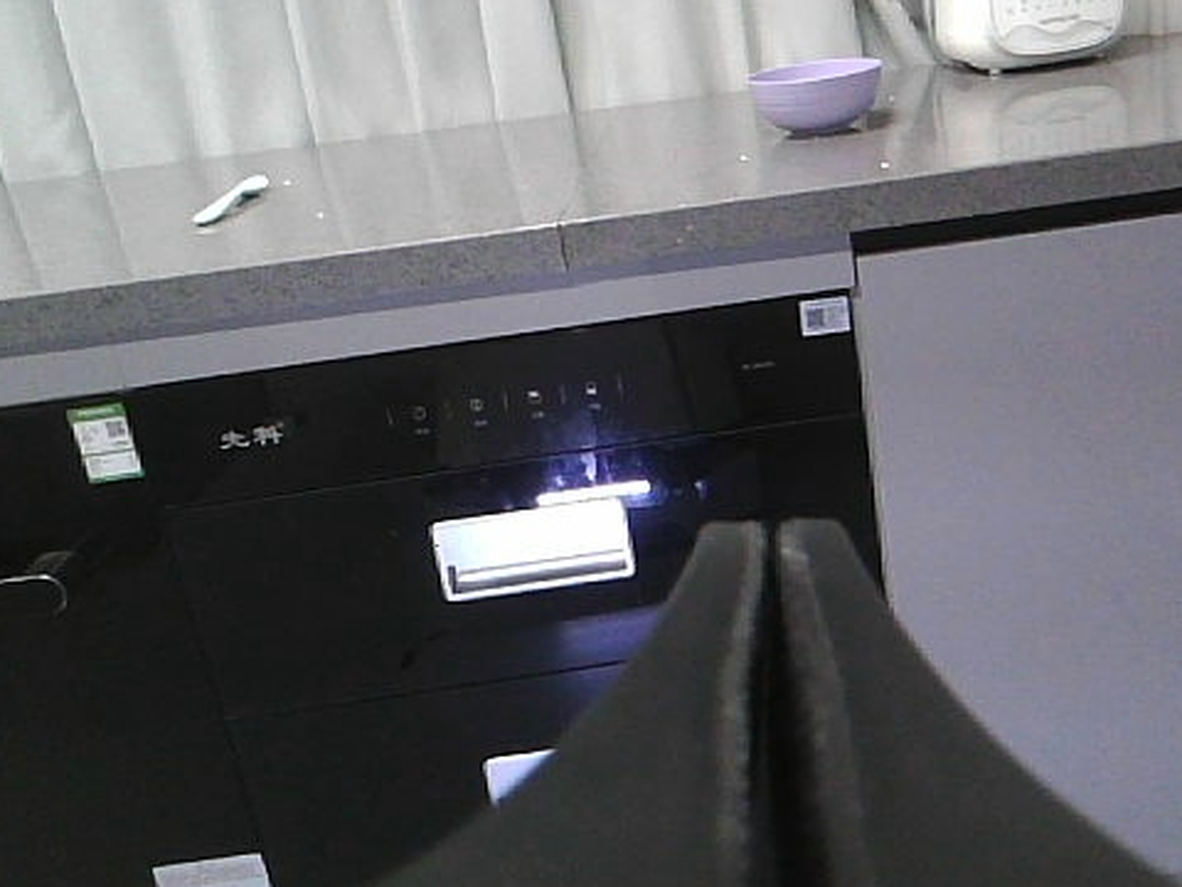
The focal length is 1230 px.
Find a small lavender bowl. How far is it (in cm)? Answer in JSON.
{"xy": [811, 97], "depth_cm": 113.9}
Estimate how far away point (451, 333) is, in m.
0.994
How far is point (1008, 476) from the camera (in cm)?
106.0
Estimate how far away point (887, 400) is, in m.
1.032
